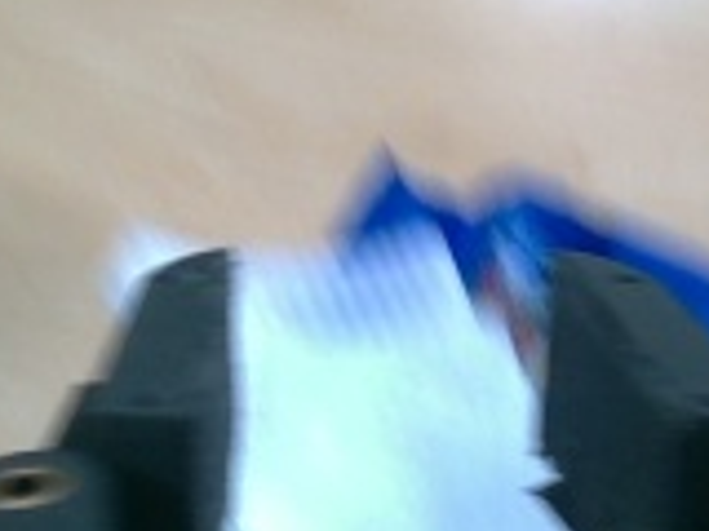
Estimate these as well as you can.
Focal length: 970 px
The estimated depth of the point at (706, 378) from the camera is 0.075 m.
From the look of it, the point at (706, 77) is 0.278 m from the camera.
From where the picture was taken, the point at (578, 2) is about 0.315 m away.
The camera depth at the point at (542, 99) is 0.281 m.
